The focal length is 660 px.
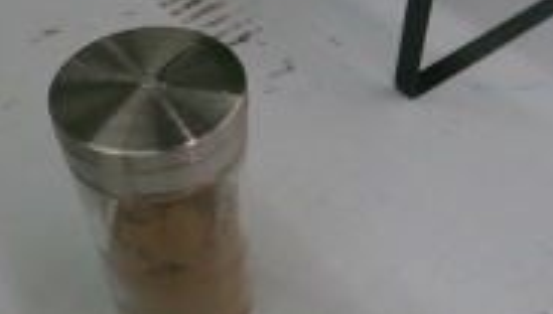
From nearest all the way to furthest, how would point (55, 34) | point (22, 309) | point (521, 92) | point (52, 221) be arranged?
1. point (22, 309)
2. point (52, 221)
3. point (521, 92)
4. point (55, 34)

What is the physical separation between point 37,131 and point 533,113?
0.222m

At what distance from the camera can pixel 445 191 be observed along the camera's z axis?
0.268 metres

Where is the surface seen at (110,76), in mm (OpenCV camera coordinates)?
(-41, -20, 161)

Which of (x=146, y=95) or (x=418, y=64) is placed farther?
(x=418, y=64)

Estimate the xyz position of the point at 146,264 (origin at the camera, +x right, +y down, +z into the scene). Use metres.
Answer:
(-0.035, 0.029, 0.173)

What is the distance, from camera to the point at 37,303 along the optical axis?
9.00 inches

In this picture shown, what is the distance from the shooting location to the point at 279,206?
0.261 meters

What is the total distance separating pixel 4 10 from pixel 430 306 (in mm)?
281

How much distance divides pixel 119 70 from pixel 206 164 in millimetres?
35

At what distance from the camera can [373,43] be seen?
0.338 meters

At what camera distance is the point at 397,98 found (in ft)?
1.013

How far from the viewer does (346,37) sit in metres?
0.342

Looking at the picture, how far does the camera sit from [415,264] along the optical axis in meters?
0.242

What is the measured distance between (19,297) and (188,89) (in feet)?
0.403

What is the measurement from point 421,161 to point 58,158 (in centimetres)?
15.5

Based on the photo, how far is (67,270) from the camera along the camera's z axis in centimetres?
23.9

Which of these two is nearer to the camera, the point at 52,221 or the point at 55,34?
the point at 52,221

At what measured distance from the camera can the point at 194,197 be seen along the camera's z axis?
0.520 ft

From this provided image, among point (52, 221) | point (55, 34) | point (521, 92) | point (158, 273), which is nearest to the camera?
point (158, 273)

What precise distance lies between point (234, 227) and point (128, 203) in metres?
0.037

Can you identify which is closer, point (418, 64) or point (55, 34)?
point (418, 64)

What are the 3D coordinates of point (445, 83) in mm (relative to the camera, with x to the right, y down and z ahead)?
(78, -34, 316)
